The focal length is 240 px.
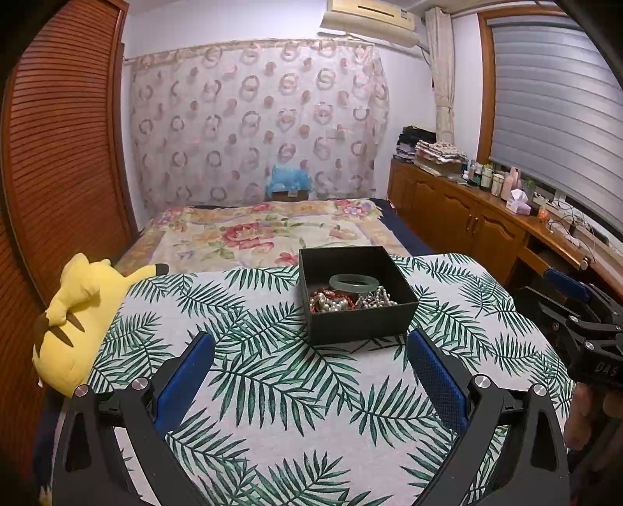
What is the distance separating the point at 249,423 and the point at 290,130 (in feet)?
6.829

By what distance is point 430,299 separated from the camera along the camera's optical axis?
342 mm

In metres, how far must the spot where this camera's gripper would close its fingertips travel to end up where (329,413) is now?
0.133

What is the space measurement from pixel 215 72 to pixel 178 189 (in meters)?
1.095

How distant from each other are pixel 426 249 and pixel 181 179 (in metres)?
1.975

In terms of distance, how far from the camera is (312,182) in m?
2.082

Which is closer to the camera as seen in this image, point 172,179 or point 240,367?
point 240,367

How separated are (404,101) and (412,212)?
1.110 metres

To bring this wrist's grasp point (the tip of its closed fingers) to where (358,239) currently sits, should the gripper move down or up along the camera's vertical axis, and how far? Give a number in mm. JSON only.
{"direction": "up", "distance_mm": 152}

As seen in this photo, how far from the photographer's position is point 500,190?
119.8 cm

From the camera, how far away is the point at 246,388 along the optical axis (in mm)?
221

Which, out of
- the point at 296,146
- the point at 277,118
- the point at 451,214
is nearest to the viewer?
the point at 451,214

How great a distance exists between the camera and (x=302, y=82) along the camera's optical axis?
157.9 centimetres

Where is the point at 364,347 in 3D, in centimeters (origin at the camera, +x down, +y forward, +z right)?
(9.9, 27.1, 6.4)

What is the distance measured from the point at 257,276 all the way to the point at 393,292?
21.0cm

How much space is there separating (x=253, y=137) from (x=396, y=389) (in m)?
2.050

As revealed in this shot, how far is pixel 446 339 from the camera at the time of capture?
0.275 metres

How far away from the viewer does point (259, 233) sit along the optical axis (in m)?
1.141

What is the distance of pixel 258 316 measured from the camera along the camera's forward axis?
1.009ft

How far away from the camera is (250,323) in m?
0.296

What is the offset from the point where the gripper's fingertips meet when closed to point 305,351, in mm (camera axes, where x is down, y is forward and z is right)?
(65, 135, -7)

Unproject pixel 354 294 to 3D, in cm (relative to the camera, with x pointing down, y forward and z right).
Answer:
(3.8, 30.8, 5.6)

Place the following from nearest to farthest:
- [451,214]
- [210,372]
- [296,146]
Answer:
[210,372], [451,214], [296,146]

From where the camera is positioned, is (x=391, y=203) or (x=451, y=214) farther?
(x=391, y=203)

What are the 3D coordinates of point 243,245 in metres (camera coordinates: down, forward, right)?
(-0.089, 1.046, -0.304)

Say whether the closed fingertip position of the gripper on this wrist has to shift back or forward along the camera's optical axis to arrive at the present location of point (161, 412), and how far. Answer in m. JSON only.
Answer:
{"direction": "back", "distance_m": 0.075}

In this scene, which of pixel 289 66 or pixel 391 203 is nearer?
pixel 289 66
